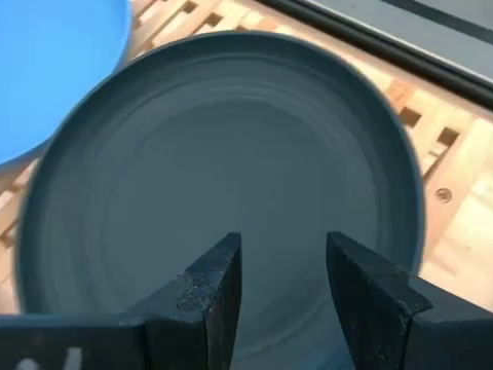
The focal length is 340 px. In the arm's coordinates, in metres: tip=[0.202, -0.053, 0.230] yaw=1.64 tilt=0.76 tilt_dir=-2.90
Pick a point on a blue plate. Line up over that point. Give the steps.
Blue plate: pixel (25, 52)
Going straight down, the gripper lands at: (296, 269)
Gap right in the image: about -0.195 m
Gap up in the image: about 0.162 m
Image right, in the arm's axes = (cos(yaw), sin(yaw)) = (cos(1.64), sin(1.64)) = (-0.069, 0.998)
Image up, in the arm's axes = (-sin(yaw), cos(yaw)) = (-0.998, -0.069)
Move = gap right * image right + gap up * image up = -0.195 * (-0.069, 0.998) + 0.162 * (-0.998, -0.069) = (-0.148, -0.206) m
Goal = tip + move = (0.202, -0.053) + (-0.148, -0.206) = (0.054, -0.259) m
Distance to move = sqrt((-0.148)^2 + (-0.206)^2) = 0.254 m
Lined up to begin with (within 0.02 m)? 0.254 >= 0.02, so no
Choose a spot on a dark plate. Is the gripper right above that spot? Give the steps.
Dark plate: pixel (236, 137)
Going straight down, the gripper lands at: (296, 269)
Gap right in the image: about -0.030 m
Gap up in the image: about 0.072 m
Image right, in the arm's axes = (cos(yaw), sin(yaw)) = (cos(1.64), sin(1.64)) = (-0.069, 0.998)
Image up, in the arm's axes = (-sin(yaw), cos(yaw)) = (-0.998, -0.069)
Move = gap right * image right + gap up * image up = -0.030 * (-0.069, 0.998) + 0.072 * (-0.998, -0.069) = (-0.070, -0.035) m
Goal = tip + move = (0.202, -0.053) + (-0.070, -0.035) = (0.132, -0.088) m
Distance to move = sqrt((-0.070)^2 + (-0.035)^2) = 0.078 m
Lined up (within 0.02 m)? 0.078 >= 0.02, so no
